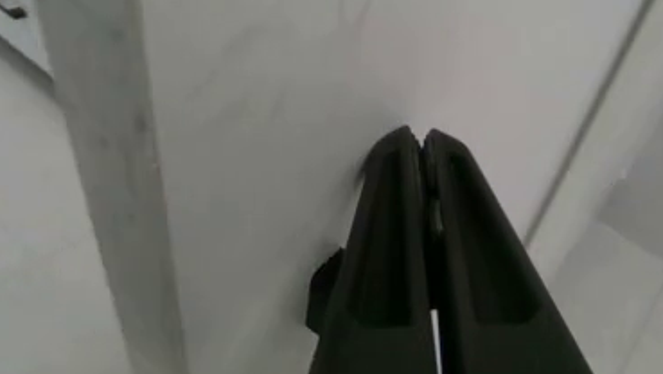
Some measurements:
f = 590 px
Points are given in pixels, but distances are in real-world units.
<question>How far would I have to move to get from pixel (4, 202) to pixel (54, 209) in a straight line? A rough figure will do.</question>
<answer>0.08m</answer>
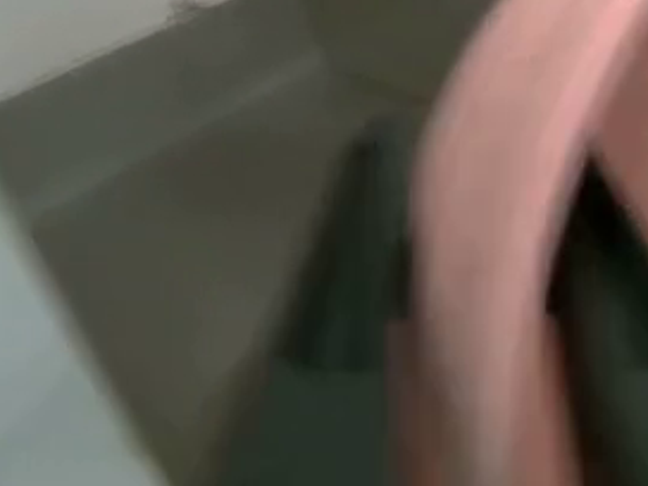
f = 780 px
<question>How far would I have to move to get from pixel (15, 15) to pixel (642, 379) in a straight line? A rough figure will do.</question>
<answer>0.10m</answer>
